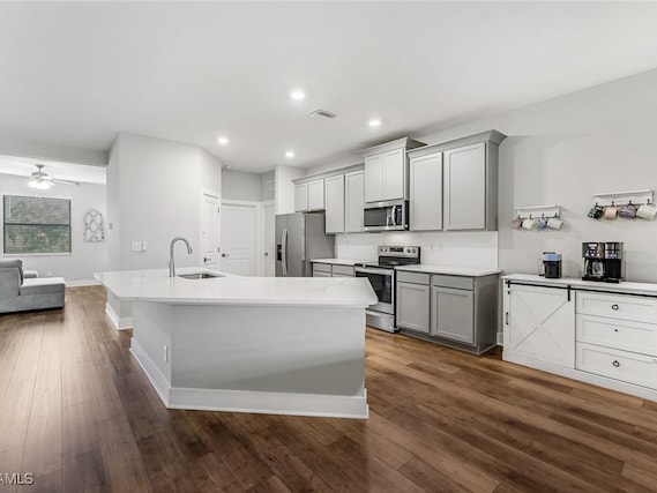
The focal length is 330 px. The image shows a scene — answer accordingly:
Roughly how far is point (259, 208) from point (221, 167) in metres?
1.20

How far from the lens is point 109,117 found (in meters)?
3.74

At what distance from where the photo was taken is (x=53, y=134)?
4.32 meters

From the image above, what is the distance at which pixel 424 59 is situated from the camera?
2587mm

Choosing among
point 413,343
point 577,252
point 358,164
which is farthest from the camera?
point 358,164

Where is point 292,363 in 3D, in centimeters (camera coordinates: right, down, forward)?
(-25, 81, 226)

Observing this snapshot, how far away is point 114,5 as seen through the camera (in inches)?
77.2

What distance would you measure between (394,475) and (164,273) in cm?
266

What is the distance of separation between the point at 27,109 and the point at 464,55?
4.43 m

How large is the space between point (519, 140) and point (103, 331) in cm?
559

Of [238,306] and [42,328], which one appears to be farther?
[42,328]

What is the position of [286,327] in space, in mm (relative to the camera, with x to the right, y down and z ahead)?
(-291, 563, 2263)

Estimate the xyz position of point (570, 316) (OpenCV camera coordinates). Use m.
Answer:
(2.14, 0.62, 2.91)

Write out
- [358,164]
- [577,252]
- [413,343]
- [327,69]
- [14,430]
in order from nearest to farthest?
[14,430] → [327,69] → [577,252] → [413,343] → [358,164]

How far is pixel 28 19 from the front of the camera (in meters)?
2.07

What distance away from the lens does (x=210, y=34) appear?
2.25 metres

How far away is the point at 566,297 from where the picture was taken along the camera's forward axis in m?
2.92

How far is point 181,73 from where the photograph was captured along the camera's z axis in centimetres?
277

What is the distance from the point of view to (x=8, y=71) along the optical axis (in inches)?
106

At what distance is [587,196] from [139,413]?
4.26m

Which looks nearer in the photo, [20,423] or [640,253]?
[20,423]

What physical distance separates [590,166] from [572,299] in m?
1.31

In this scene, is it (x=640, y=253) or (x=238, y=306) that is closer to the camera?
(x=238, y=306)
